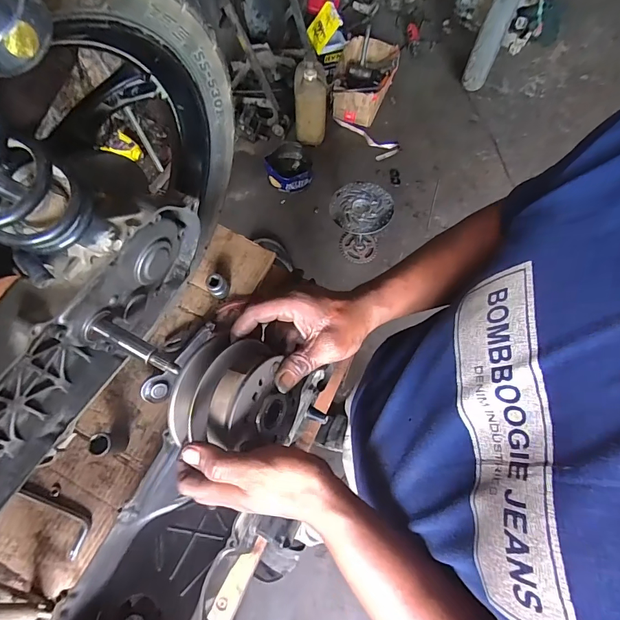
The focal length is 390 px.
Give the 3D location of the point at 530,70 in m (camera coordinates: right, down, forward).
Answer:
(1.059, -1.152, 1.836)

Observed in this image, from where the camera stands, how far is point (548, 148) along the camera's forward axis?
66.87 inches

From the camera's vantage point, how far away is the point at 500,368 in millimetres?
243

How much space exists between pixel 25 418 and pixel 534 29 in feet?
7.829

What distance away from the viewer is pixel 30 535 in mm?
527

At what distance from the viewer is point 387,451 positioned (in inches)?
13.87

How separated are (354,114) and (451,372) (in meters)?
1.652

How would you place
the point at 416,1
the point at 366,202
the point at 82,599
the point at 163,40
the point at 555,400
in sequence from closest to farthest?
the point at 555,400 < the point at 163,40 < the point at 82,599 < the point at 366,202 < the point at 416,1

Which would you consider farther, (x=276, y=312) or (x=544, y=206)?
(x=276, y=312)

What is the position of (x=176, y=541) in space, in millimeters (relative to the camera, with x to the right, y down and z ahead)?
(-160, 280, 474)

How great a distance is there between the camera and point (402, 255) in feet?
4.895

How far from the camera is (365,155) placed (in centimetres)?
164.2

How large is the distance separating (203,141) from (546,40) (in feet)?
7.028

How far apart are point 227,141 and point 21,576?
2.046 feet

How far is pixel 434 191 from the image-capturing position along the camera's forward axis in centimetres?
161.3

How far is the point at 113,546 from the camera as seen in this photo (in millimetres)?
464

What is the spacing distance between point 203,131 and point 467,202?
1.386 metres

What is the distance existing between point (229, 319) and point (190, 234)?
8.56 inches

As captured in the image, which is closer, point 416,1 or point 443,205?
point 443,205

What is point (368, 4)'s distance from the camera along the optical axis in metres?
1.905

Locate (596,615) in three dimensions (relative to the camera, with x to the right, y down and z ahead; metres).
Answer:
(0.131, 0.140, 0.176)

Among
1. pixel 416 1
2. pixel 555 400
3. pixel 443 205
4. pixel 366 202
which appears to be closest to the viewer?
pixel 555 400

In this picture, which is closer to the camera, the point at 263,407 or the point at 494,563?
the point at 494,563
